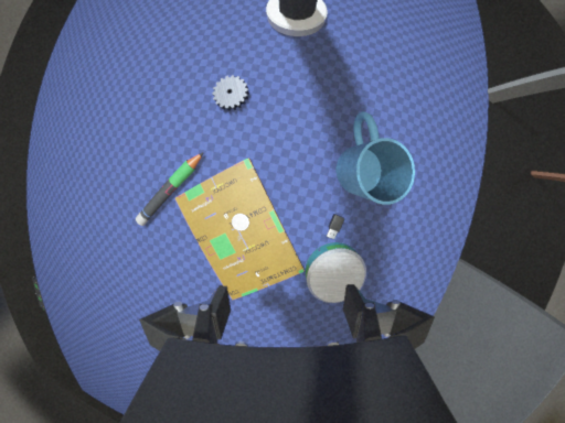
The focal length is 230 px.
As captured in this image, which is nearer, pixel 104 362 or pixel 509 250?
pixel 104 362

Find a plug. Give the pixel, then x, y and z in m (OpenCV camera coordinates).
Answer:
(334,226), at (0.072, 0.020, 0.302)

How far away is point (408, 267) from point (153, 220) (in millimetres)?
417

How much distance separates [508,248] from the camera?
4.240 ft

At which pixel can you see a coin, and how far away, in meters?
[240, 221], 0.295 meters

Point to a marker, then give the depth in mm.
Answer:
[168, 188], 285 mm

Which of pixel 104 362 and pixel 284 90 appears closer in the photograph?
pixel 284 90

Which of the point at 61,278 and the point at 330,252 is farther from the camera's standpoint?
the point at 61,278

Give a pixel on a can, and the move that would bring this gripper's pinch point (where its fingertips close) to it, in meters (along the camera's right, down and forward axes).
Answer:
[333,271], offset (0.066, 0.027, 0.160)

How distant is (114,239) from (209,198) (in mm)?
211

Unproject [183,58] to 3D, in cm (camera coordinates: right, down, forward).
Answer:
(-15.1, -23.3, 26.6)

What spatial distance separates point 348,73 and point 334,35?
0.068 metres

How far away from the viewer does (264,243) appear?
303 millimetres

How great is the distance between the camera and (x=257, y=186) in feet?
0.948

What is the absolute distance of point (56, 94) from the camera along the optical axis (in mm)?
263

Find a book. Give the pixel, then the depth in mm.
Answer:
(235,248), 304 mm

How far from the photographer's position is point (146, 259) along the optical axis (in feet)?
1.064

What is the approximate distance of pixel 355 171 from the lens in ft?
0.701

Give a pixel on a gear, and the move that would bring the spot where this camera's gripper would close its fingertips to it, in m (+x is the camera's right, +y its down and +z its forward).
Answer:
[226,89], offset (-0.077, -0.215, 0.136)

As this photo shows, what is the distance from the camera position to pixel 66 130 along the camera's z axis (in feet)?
0.920

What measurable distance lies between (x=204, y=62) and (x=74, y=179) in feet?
1.068

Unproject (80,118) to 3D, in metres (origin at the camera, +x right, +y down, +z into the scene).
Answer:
(-0.382, -0.176, 0.277)

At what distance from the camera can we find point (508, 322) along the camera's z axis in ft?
2.013
